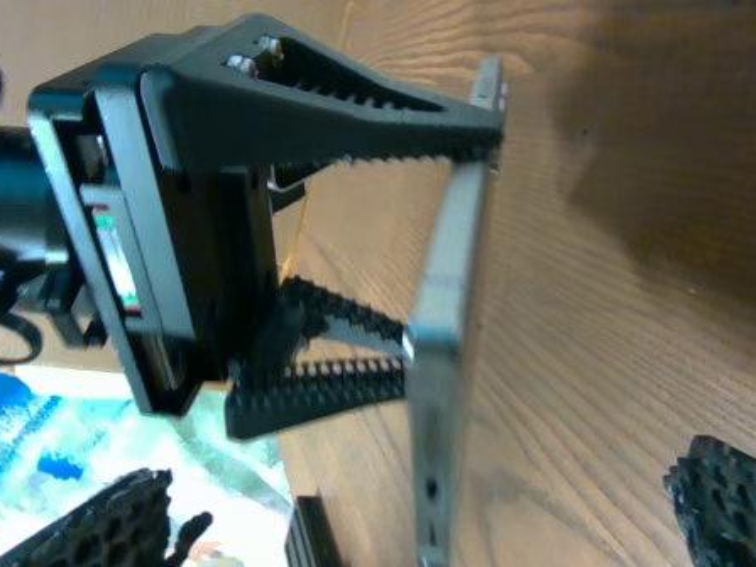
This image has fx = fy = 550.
Question: does the phone located at <438, 449> fall within 2.4 centimeters of gripper tips
Answer: Yep.

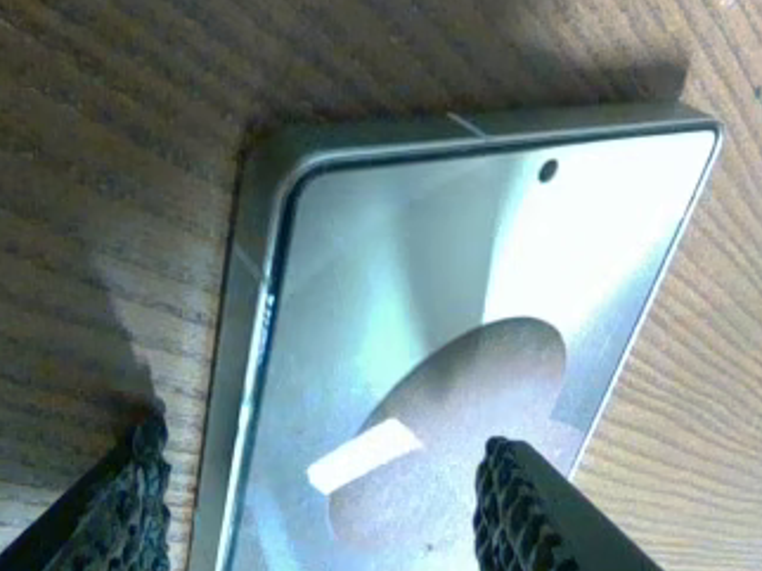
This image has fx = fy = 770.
Question: does the phone located at <460, 292> fall within 1 centimeter of gripper tips
Answer: Nope.

